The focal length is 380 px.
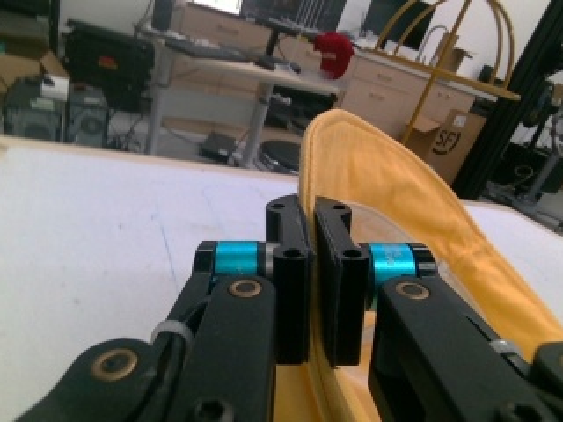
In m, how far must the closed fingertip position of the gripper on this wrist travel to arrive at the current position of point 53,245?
0.21

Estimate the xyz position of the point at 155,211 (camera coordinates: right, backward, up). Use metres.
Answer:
(-0.109, -0.325, -0.001)

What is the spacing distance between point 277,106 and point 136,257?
258.0cm

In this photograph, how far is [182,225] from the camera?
317mm

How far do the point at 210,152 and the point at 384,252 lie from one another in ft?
7.41

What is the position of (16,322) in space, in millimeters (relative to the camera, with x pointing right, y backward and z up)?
(-135, -188, -57)

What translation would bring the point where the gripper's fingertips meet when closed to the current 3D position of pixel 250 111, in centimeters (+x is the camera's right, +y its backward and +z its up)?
(-16.8, -187.5, 52.6)

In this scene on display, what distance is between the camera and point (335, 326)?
0.09 metres

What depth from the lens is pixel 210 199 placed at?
377mm

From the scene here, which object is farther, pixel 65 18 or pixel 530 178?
pixel 530 178

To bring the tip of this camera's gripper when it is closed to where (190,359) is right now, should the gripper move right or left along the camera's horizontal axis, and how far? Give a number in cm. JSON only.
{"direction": "left", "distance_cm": 1.9}

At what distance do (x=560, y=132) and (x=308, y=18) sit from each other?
2790mm

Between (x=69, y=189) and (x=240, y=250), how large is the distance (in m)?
0.29

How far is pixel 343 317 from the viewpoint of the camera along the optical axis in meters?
0.08

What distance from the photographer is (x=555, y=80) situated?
12.259 ft

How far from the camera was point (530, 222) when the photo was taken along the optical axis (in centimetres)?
69.4

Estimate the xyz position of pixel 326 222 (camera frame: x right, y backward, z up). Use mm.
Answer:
(11, -98, -3)

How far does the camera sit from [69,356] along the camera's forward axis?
18.2 cm

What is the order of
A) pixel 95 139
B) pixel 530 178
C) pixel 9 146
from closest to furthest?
pixel 9 146, pixel 95 139, pixel 530 178

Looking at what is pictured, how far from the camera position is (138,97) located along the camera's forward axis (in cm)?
251.0

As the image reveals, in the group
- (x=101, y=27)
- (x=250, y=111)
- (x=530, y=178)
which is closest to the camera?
(x=250, y=111)

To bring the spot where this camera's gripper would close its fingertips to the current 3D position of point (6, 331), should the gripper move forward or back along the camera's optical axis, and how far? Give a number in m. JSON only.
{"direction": "forward", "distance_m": 0.069}

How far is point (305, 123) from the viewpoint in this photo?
6.111ft

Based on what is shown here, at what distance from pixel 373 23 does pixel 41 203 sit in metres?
3.36

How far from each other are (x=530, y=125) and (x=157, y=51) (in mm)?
3399

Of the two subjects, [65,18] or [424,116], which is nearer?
[65,18]

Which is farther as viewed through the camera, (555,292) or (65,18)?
(65,18)
